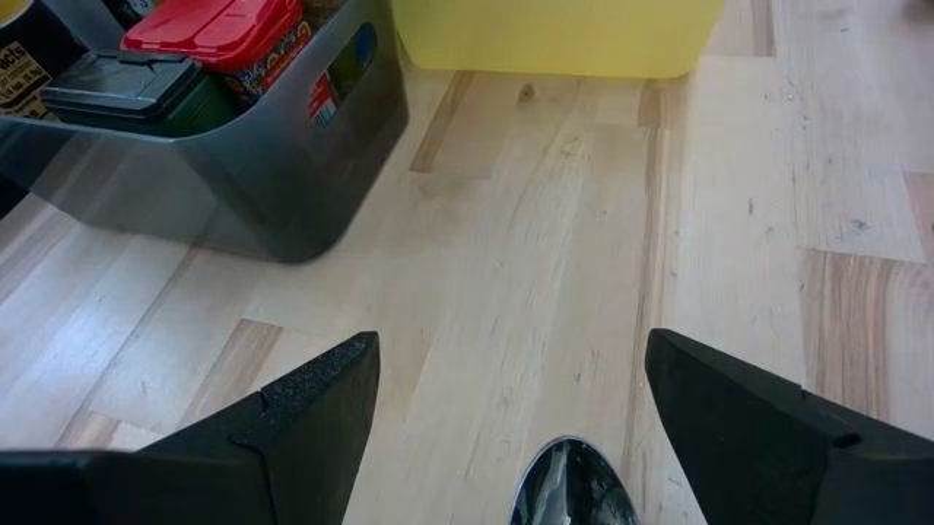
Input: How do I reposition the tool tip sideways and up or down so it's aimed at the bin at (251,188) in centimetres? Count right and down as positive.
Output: (-9.4, -2.3)
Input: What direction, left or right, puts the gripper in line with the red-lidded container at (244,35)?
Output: left
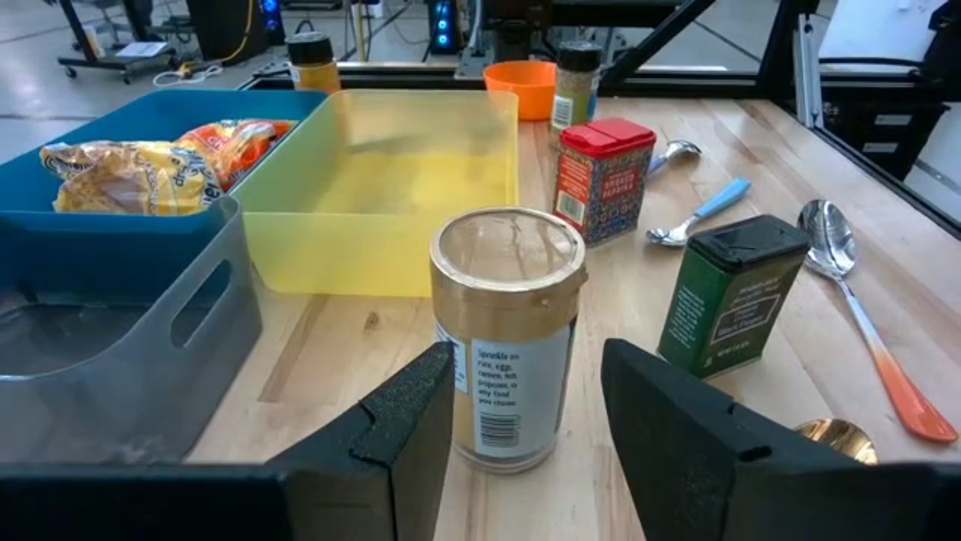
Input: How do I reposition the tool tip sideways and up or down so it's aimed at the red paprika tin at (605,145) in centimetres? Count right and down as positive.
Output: (7.3, -2.5)
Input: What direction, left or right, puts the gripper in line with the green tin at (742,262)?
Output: right
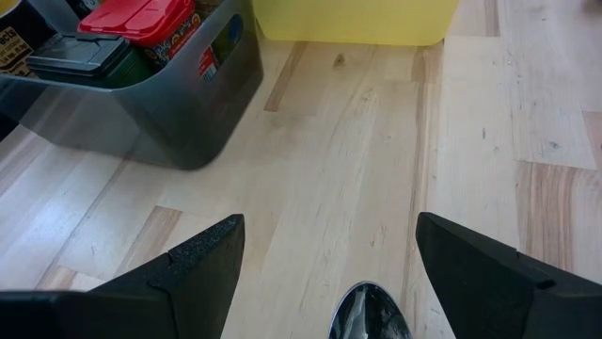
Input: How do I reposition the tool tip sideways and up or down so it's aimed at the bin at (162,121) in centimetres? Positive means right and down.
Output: (-9.4, -2.3)
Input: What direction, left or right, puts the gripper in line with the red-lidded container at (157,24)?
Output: left
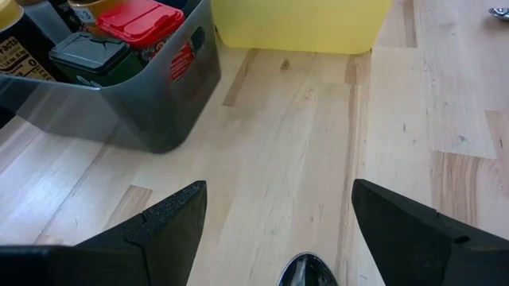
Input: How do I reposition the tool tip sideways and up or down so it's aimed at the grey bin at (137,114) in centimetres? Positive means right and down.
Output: (-9.5, -1.4)
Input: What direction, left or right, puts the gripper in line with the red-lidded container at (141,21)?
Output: left
